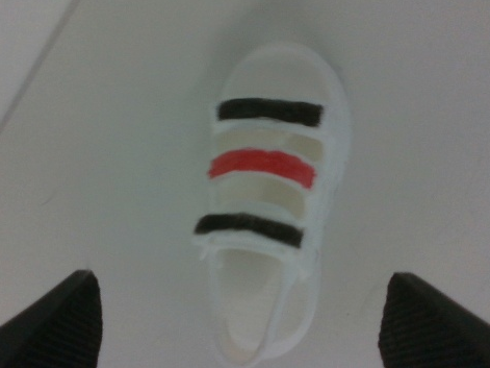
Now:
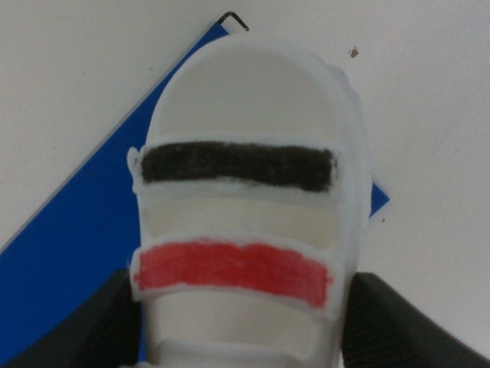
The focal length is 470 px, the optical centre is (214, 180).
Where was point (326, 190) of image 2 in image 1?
moved
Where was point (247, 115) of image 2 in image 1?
moved
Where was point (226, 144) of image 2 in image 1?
moved
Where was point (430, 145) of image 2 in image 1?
out of view
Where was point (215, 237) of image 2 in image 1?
moved
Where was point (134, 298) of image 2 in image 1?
on the gripper
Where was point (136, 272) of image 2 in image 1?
on the gripper
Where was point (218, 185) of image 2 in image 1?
moved
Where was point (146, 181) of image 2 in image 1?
moved
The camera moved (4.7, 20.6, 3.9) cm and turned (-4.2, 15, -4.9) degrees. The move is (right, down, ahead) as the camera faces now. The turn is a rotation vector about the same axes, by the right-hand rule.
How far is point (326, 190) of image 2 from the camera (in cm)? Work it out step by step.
Match in image 1: it moved, so can't triangulate
Depth by eye ~ 9.8 cm
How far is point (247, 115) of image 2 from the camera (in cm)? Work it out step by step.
Match in image 1: it moved, so can't triangulate
Depth by eye ~ 10.5 cm
